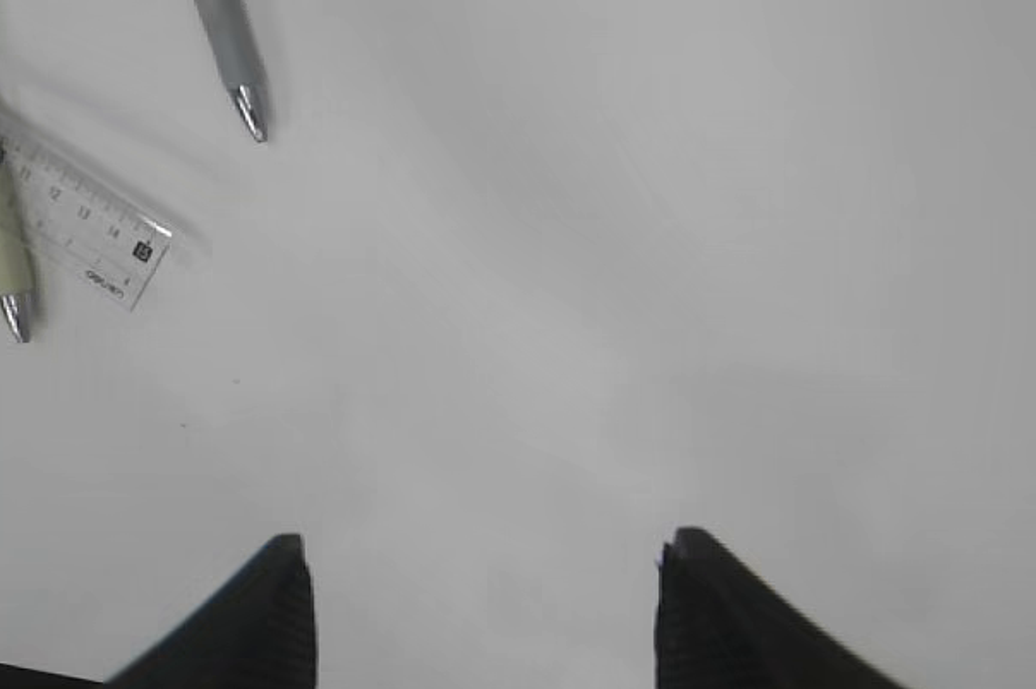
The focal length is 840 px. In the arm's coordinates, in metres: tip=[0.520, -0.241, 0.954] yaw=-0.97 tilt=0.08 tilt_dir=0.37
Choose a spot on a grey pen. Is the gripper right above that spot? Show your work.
Grey pen: pixel (237, 72)
Going straight down, the gripper lands at: (463, 285)
Error right in the image ~ -0.065 m
Error up in the image ~ 0.064 m
Image right, in the arm's axes = (cos(yaw), sin(yaw)) = (cos(-0.97), sin(-0.97)) = (0.565, -0.825)
Image up, in the arm's axes = (-sin(yaw), cos(yaw)) = (0.825, 0.565)
Move = error right * image right + error up * image up = -0.065 * (0.565, -0.825) + 0.064 * (0.825, 0.565) = (0.016, 0.090) m
New position = tip + move = (0.520, -0.241) + (0.016, 0.090) = (0.536, -0.151) m
Distance to move = sqrt(0.016**2 + 0.090**2) = 0.091 m
Lined up (within 0.02 m)? 0.091 >= 0.02, so no
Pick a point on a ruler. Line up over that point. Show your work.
Ruler: pixel (81, 230)
Going straight down, the gripper lands at: (463, 285)
Error right in the image ~ -0.112 m
Error up in the image ~ 0.020 m
Image right, in the arm's axes = (cos(yaw), sin(yaw)) = (cos(-0.97), sin(-0.97)) = (0.565, -0.825)
Image up, in the arm's axes = (-sin(yaw), cos(yaw)) = (0.825, 0.565)
Move = error right * image right + error up * image up = -0.112 * (0.565, -0.825) + 0.020 * (0.825, 0.565) = (-0.047, 0.104) m
New position = tip + move = (0.520, -0.241) + (-0.047, 0.104) = (0.473, -0.137) m
Distance to move = sqrt((-0.047)**2 + 0.104**2) = 0.114 m
Already lined up (within 0.02 m)? 0.114 >= 0.02, so no
